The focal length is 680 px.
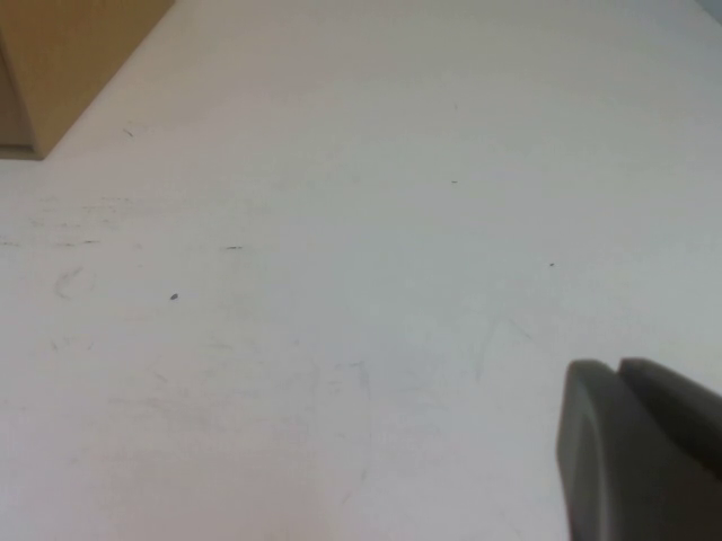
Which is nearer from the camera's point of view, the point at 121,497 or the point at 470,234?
the point at 121,497

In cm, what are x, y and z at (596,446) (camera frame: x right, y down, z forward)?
(3.4, 2.4, 9.7)

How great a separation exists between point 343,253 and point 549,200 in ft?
0.43

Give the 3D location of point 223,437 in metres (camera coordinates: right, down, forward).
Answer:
(-0.052, 0.065, 0.277)

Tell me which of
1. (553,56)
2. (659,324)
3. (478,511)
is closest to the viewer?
(478,511)

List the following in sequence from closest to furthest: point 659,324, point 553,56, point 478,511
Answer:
1. point 478,511
2. point 659,324
3. point 553,56

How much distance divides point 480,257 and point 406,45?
0.30 meters

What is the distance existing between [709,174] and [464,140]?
153 mm

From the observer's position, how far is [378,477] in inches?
10.31

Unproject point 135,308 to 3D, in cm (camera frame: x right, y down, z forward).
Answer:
(-10.6, 1.5, 33.8)

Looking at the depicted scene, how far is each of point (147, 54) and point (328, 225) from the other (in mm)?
296

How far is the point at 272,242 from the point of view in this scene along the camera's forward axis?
37.7 cm

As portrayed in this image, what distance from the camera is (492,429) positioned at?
27.8 cm

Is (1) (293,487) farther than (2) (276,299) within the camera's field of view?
No

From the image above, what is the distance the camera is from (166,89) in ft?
1.73

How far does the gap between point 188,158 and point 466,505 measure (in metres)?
0.29

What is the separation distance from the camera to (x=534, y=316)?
1.081ft

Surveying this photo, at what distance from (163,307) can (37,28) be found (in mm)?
215

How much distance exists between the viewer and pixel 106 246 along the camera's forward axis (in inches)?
14.81

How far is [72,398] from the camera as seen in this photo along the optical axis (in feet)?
0.96

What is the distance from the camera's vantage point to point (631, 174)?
0.43m

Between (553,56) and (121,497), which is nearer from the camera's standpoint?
(121,497)

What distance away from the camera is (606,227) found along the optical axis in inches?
15.13
